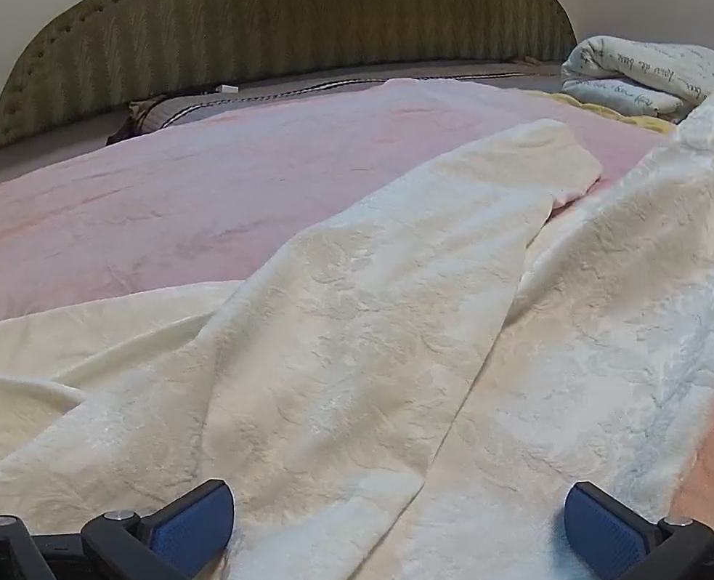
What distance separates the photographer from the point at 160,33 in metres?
1.31

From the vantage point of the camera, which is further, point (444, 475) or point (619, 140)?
point (619, 140)

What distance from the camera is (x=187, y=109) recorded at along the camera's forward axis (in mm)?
1144

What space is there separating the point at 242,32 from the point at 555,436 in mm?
1554

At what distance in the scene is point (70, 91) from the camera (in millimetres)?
1230

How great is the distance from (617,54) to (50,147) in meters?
1.36

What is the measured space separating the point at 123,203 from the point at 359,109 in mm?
311

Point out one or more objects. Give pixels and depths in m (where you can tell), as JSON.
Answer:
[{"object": "cream pants", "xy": [341, 341]}, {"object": "pink bedspread", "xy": [123, 203], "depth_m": 0.422}, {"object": "green headboard", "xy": [282, 6], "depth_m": 1.464}]

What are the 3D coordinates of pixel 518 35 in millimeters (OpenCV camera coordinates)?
(600, -1010, 1914)

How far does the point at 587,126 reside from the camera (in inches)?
23.44

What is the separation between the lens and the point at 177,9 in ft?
4.31

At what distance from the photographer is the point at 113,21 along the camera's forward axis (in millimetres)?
1232

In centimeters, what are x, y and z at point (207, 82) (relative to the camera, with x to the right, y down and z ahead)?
(-42.9, -59.4, 144.2)

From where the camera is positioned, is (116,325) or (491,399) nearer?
(491,399)

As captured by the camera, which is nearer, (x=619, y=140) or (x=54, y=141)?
(x=619, y=140)

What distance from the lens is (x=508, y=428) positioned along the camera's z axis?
0.17 meters

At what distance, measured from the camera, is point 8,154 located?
121.3 cm

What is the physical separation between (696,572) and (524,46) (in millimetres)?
2209
